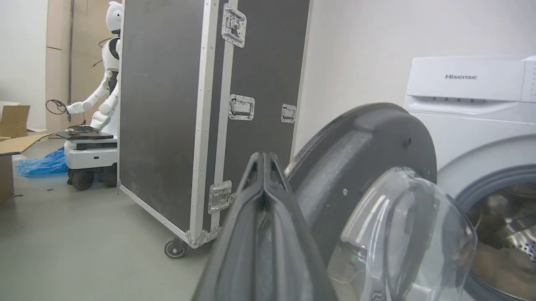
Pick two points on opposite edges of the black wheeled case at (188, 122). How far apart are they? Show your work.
Physical span ~ 104.5 cm
Edges: (119, 122), (295, 124)
Apparent span = sqrt((295 - 119)**2 + (124 - 122)**2) = 176 px
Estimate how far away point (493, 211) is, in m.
0.41
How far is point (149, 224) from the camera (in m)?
1.18
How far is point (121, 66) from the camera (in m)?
1.15
